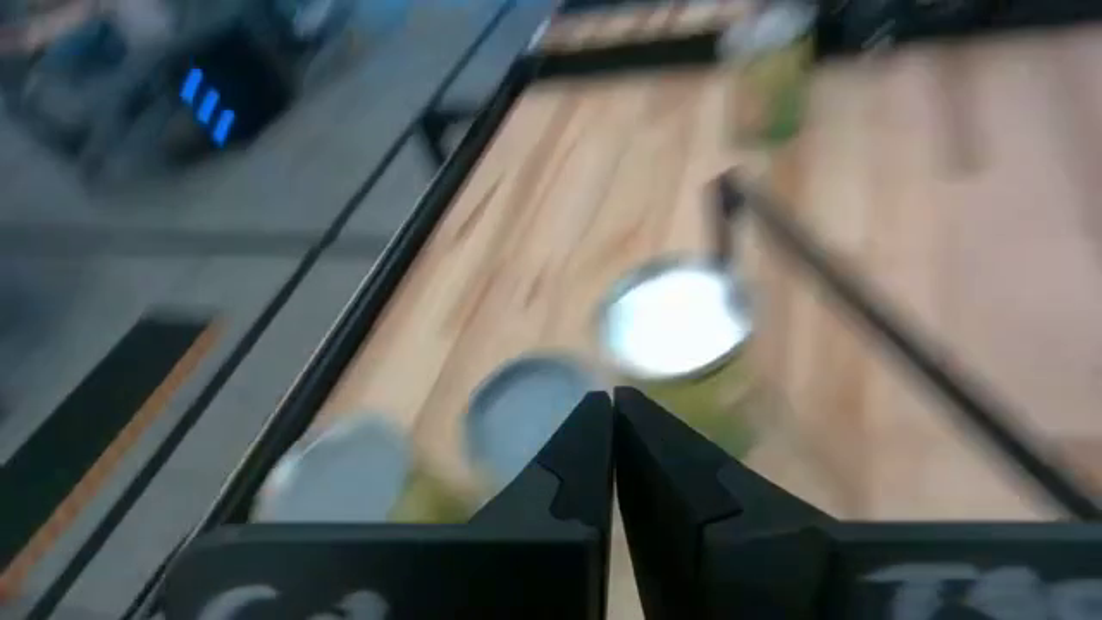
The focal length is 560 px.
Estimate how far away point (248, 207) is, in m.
2.69
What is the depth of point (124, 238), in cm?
284.1
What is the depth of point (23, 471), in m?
1.85
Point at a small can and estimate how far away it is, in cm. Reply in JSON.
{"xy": [767, 45], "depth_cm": 47.3}
